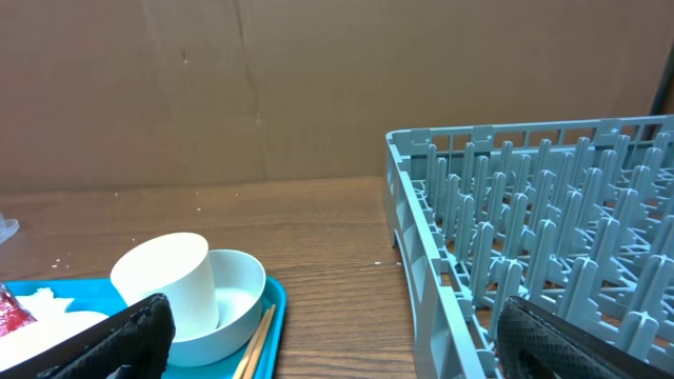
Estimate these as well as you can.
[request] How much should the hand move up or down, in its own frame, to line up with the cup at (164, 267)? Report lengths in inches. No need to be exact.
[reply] It's 4 inches down in the gripper's frame.
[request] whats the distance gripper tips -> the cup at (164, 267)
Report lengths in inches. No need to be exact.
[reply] About 9 inches.
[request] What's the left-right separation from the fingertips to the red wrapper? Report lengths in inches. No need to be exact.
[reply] 12 inches left.
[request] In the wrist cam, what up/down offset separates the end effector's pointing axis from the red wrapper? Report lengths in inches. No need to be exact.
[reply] Moving 7 inches down aligns it.
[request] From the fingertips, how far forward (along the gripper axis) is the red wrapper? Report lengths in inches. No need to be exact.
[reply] Estimated 7 inches.
